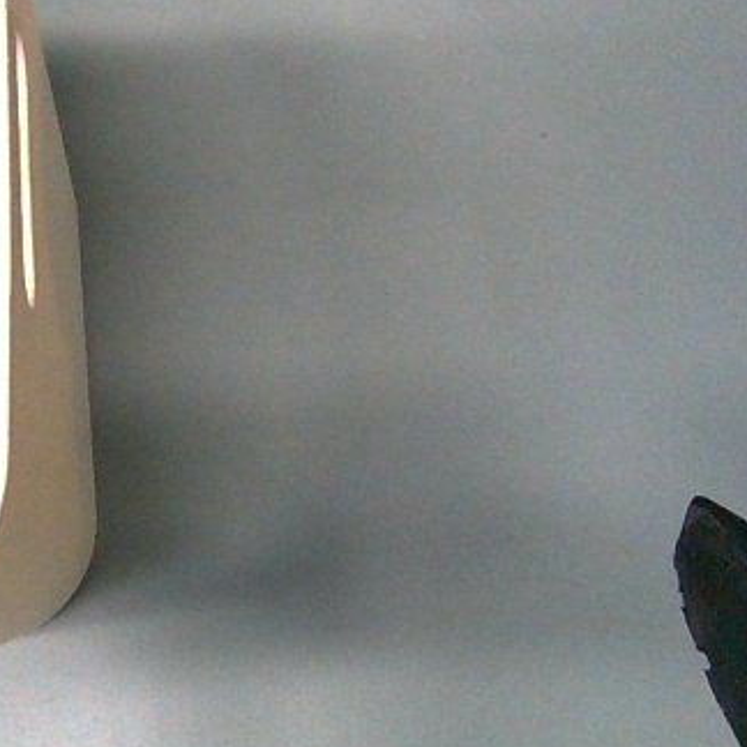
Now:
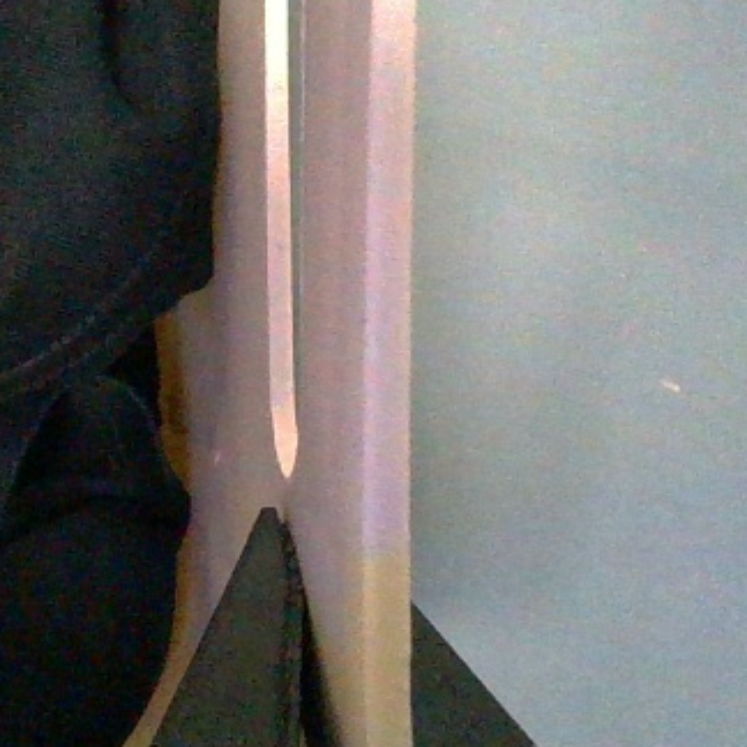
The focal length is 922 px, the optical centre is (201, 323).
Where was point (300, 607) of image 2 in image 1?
on the gripper
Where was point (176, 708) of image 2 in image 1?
on the gripper
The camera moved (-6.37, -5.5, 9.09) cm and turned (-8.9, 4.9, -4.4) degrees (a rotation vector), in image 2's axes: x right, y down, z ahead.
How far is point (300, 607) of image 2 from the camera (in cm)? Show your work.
In image 1: it moves with the camera, so can't triangulate
Depth by eye ≈ 8.3 cm
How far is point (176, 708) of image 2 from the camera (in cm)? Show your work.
In image 1: it moves with the camera, so can't triangulate
Depth by eye ≈ 6.9 cm
